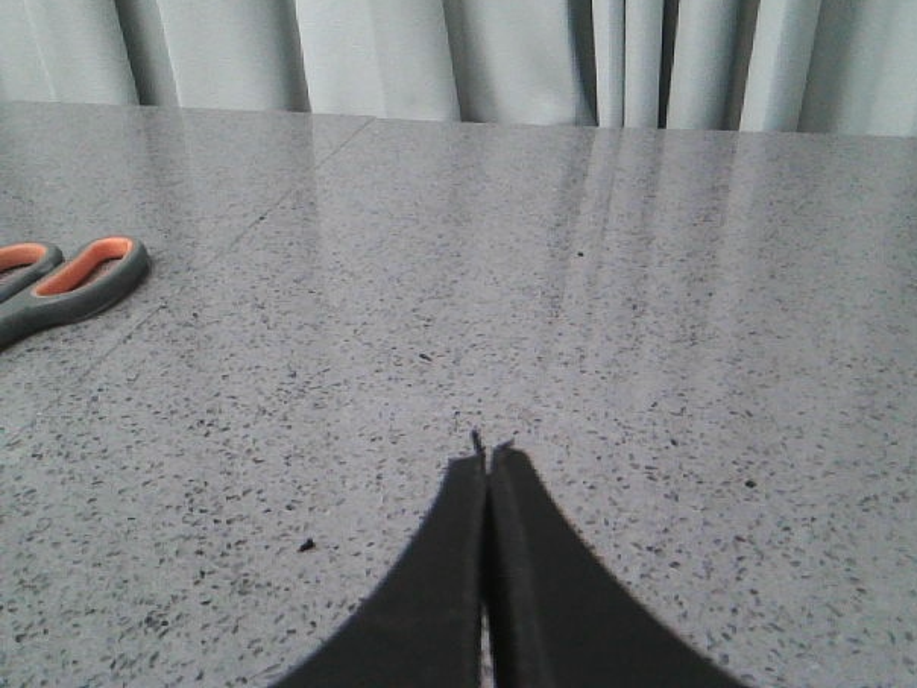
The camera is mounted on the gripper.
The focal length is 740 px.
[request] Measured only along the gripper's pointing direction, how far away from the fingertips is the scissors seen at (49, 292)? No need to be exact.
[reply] The axial distance from the jaws to the scissors seen at (49, 292) is 21 cm.
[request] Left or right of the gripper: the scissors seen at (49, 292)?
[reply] Relative to the end effector, the scissors seen at (49, 292) falls on the left.
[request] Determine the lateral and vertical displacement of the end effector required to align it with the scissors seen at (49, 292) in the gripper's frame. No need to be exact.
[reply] To center the scissors seen at (49, 292) on the tool axis, the gripper moves 19 cm to the left and 4 cm down.
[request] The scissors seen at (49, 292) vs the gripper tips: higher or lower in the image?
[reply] In the image, the scissors seen at (49, 292) appears higher than the gripper tips.
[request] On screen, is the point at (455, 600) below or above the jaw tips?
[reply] The point at (455, 600) appears below the jaw tips in the photo.
